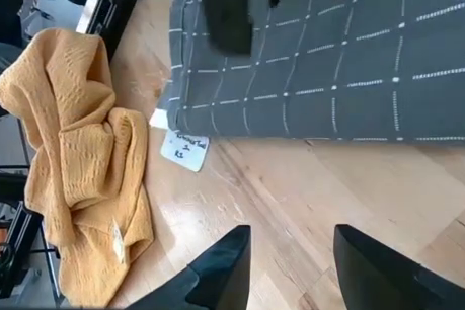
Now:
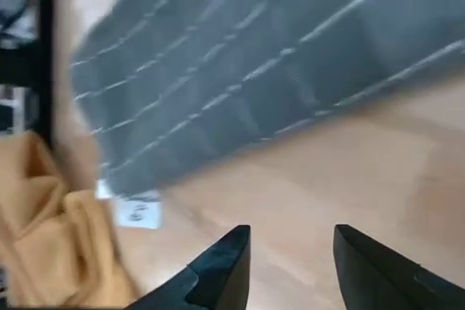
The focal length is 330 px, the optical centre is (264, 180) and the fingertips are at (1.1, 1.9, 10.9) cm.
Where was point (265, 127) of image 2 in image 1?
[345, 130]
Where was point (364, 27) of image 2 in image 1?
out of view
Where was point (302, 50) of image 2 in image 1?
[410, 84]
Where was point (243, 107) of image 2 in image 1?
[334, 107]
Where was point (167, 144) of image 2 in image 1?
[246, 107]
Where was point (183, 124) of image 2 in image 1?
[272, 97]
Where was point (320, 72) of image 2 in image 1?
[416, 108]
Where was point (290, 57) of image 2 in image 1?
[397, 85]
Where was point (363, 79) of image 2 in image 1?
[450, 128]
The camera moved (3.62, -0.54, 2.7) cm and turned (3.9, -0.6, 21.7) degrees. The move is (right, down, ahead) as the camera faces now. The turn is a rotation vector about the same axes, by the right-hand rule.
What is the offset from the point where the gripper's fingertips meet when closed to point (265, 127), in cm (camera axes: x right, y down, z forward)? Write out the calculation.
In image 1: (345, 130)
Lens distortion: small
Corrected for the turn = (345, 130) rotated by (-3.9, 0.6, -21.7) degrees = (328, 125)
Parallax in x = 328 − 265 = 63 px
Pixels from centre = 328 − 264 = 64 px
Depth = (focal length × move right − pixels from centre × move ahead) ÷ parallax = (330 × 3.62 − 64 × 2.7) ÷ 63 = (1194.6 − 172.8) ÷ 63 = 1021.8 ÷ 63 = 16.2 cm
Right of the camera = (x − centre x) × depth ÷ focal length = (265 − 264) × 16.2 ÷ 330 = 0.0 cm
Down from the camera = (y − centre y) × depth ÷ focal length = (127 − 180) × 16.2 ÷ 330 = -2.6 cm
Offset = (right, down, depth) − fingertips = (0.0, -2.6, 16.2) − (1.1, 1.9, 10.9) = (-1.1, -4.5, 5.3) cm
Would the fingertips close on that exact spot? no
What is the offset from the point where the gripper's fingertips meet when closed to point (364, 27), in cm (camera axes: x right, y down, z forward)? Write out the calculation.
In image 1: out of view, so can't triangulate
Estimated depth ≈ 11.7 cm
Right of the camera = (x − centre x) × depth ÷ focal length = (364 − 264) × 11.7 ÷ 330 = 3.5 cm
Down from the camera = (y − centre y) × depth ÷ focal length = (27 − 180) × 11.7 ÷ 330 = -5.4 cm
Offset = (right, down, depth) − fingertips = (3.5, -5.4, 11.7) − (1.1, 1.9, 10.9) = (2.4, -7.3, 0.8) cm
Would the fingertips close on that exact spot? no
